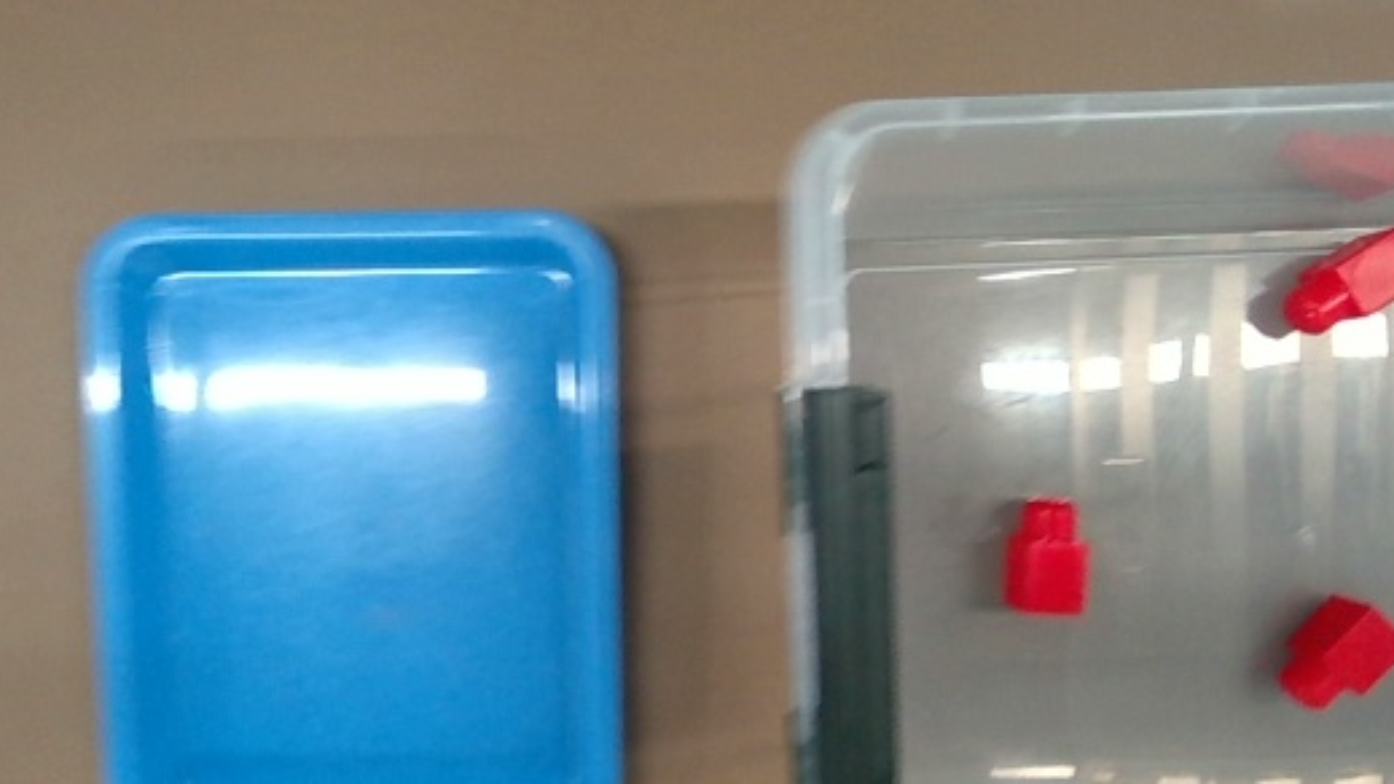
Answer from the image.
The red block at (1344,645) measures 6 cm across.
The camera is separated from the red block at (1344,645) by 52 cm.
